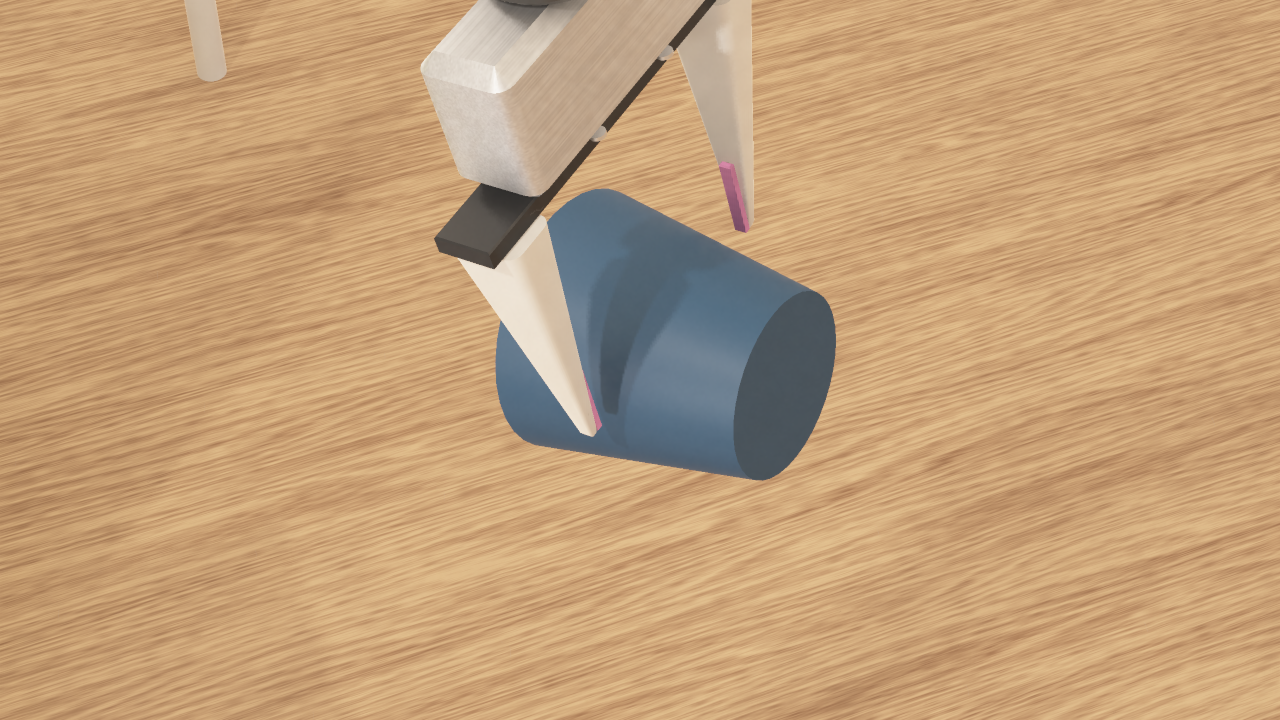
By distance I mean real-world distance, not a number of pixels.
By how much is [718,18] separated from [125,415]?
1.290m

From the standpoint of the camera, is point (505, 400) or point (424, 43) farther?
point (424, 43)

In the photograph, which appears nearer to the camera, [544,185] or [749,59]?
[544,185]

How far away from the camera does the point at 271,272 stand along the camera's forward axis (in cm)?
192.2

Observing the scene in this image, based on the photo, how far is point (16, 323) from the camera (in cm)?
187.8

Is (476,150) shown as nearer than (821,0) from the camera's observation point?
Yes

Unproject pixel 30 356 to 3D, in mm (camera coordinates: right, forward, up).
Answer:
(-515, 1855, 3)

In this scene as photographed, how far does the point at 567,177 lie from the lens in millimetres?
576

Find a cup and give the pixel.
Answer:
(675, 347)

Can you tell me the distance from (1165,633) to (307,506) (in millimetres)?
686

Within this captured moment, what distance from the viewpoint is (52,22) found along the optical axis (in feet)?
6.943

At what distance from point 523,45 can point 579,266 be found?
121 millimetres

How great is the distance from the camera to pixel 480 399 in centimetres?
183.9

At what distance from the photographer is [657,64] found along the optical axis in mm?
598

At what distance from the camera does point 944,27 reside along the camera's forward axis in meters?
2.146

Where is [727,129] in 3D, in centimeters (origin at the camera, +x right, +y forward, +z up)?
(2.6, 65.2, 6.8)

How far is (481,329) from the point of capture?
6.193 ft

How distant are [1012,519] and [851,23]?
0.596 m
